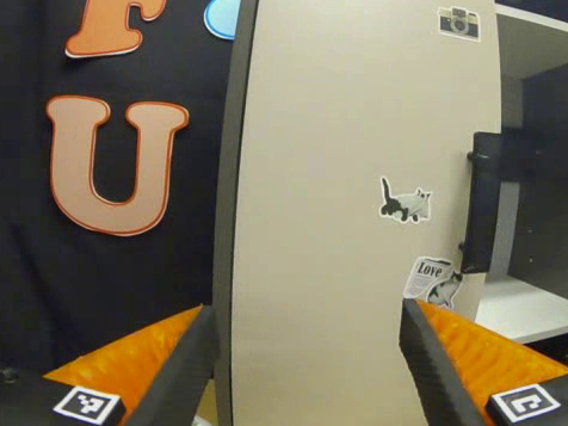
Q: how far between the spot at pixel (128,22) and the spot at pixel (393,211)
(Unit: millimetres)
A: 736 mm
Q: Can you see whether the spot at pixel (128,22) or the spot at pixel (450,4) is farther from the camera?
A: the spot at pixel (128,22)
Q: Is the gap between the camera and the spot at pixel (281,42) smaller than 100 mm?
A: no
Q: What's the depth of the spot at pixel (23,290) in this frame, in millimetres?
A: 772 mm
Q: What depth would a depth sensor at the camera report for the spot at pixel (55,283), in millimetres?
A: 801 mm
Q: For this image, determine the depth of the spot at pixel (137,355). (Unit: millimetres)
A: 115 mm
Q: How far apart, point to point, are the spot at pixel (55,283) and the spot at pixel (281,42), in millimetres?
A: 833 mm
